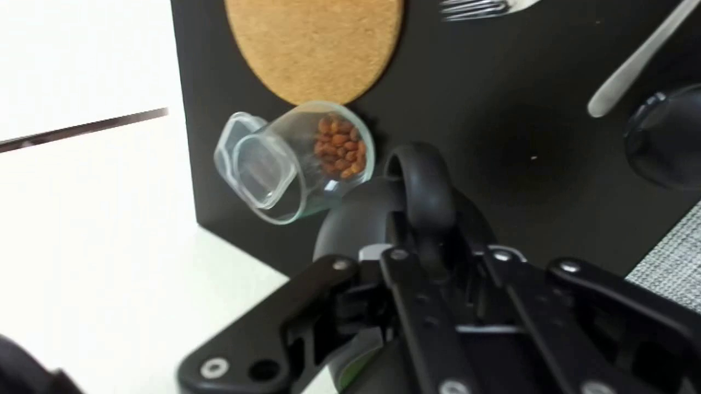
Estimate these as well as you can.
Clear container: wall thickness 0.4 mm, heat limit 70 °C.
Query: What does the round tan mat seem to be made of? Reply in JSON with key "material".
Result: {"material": "cork"}
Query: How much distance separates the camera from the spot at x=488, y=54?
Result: 11.3 inches
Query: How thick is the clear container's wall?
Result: 0.4 mm
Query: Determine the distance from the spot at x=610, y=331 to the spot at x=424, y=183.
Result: 2.9 inches
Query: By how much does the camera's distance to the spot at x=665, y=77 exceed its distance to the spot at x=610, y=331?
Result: 5.0 inches
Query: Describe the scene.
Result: A black robotic gripper reaches over a dark tabletop. On it are a clear container with small reddish-brown pieces inside, a round tan mat, a fork and another metal utensil. A dark rounded object is at the right edge, and a pale surface is on the left.
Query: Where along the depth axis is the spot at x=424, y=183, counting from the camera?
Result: 6.0 inches
